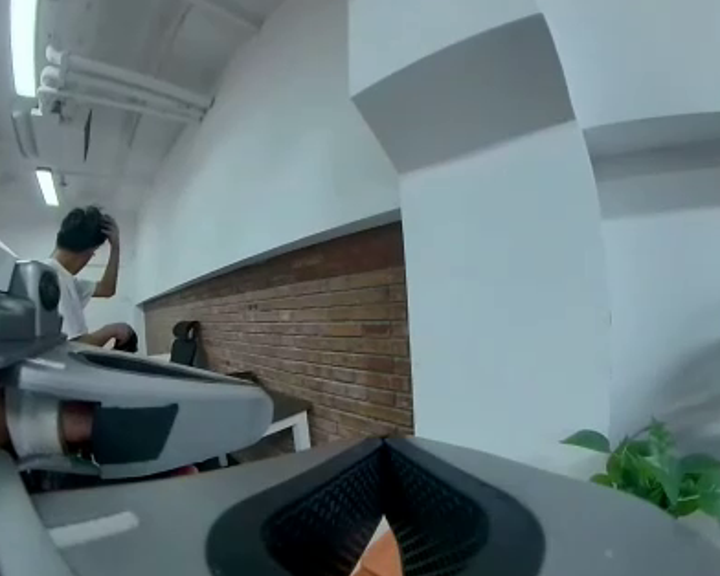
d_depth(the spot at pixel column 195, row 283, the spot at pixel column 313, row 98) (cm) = 129
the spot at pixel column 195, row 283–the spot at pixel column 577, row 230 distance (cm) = 262
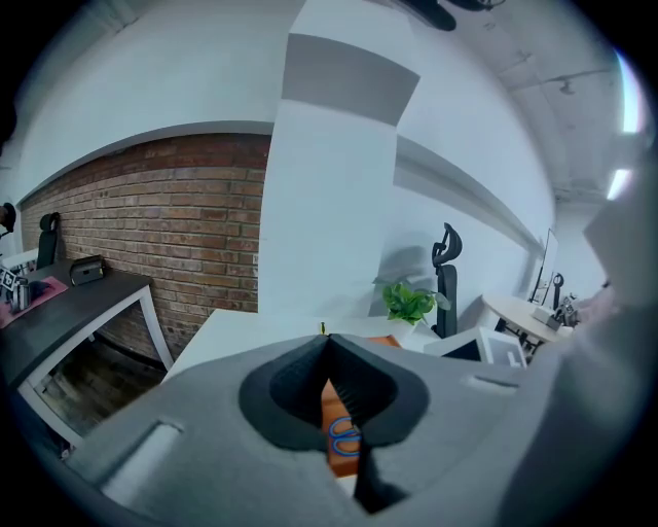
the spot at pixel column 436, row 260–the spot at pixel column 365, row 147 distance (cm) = 51
